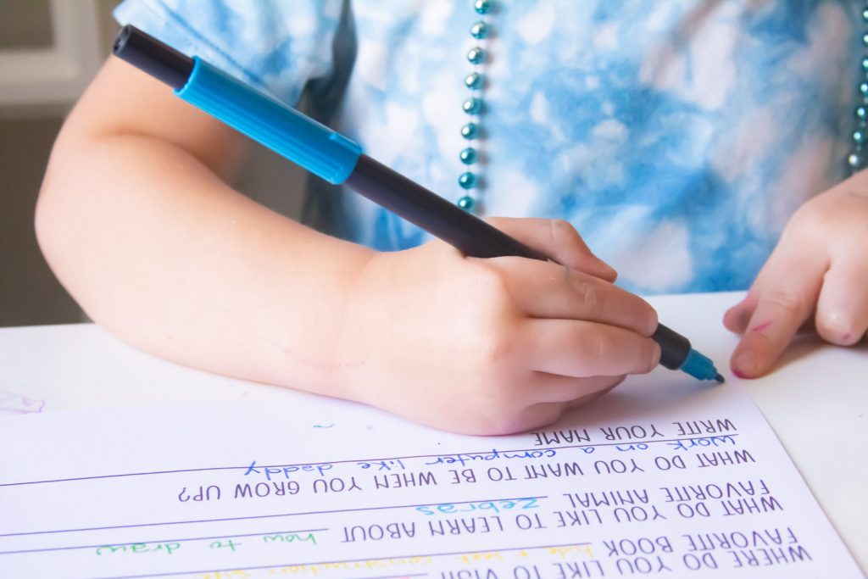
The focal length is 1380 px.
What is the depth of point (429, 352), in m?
0.342
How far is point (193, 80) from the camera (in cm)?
29.6
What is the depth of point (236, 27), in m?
0.434
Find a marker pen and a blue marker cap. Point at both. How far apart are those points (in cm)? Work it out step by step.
Marker pen: pixel (348, 168), depth ≈ 31.6 cm
Blue marker cap: pixel (269, 122), depth ≈ 30.7 cm
Gap across the image ≈ 1.9 cm
Depth gap = 31.6 - 30.7 = 0.9 cm
Straight-line distance = √(gap across the image² + depth gap²) = √(1.9² + 0.9²) = 2.1 cm
